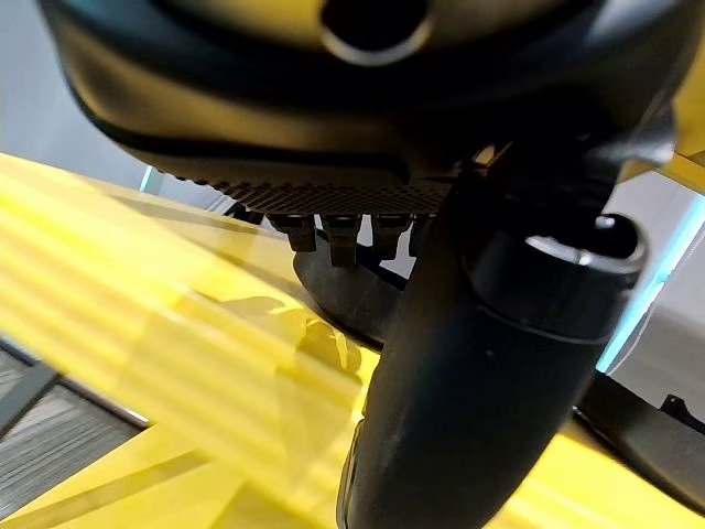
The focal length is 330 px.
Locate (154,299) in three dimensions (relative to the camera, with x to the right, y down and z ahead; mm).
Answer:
(-87, 8, 134)

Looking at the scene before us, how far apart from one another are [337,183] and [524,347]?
46 mm

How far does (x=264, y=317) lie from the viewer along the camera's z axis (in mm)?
144

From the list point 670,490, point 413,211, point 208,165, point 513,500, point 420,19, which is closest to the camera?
point 420,19

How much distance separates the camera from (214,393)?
0.123 m

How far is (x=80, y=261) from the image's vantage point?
14.2 cm

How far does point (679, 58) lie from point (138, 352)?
167mm

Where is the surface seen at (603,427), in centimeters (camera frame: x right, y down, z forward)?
(15.8, 10.0, 22.5)

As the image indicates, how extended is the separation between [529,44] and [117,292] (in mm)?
159

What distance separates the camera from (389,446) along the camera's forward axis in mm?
66

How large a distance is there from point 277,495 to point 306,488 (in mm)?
12

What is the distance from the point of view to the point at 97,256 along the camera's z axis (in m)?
0.142

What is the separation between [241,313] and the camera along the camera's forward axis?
136mm

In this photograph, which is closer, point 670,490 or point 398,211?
point 398,211

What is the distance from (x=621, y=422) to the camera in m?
0.218

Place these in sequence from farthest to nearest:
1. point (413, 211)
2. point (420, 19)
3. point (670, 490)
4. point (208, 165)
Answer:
point (670, 490), point (413, 211), point (208, 165), point (420, 19)

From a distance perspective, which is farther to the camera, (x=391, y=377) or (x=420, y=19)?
(x=391, y=377)

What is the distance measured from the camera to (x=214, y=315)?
13.2 centimetres

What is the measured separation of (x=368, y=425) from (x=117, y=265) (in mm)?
131

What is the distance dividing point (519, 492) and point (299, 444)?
8.4 cm

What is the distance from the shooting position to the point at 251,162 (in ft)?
0.197

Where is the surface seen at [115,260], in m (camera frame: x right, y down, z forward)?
(-0.107, -0.008, 0.140)

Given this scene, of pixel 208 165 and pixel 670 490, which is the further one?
pixel 670 490
